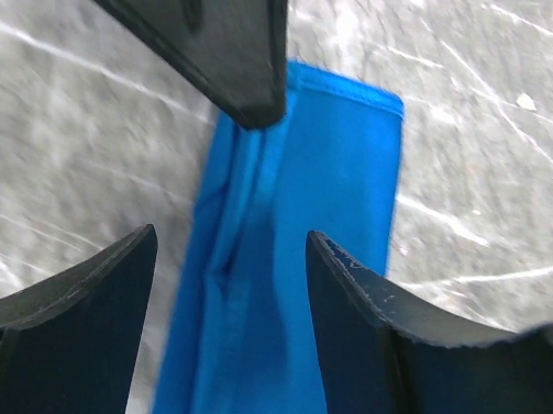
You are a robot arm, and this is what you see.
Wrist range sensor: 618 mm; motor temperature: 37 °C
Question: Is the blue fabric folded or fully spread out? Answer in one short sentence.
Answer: The blue fabric is folded.

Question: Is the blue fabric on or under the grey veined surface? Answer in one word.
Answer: On

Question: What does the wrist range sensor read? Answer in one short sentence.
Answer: The wrist range sensor reads 618 mm.

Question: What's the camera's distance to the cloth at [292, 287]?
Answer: roughly 185 millimetres

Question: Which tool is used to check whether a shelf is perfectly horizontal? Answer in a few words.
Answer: A spirit level

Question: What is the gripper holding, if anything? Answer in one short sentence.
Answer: The gripper does not appear to be holding anything.

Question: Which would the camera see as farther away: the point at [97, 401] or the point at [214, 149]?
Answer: the point at [214, 149]

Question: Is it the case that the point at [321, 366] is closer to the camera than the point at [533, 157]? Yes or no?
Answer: yes

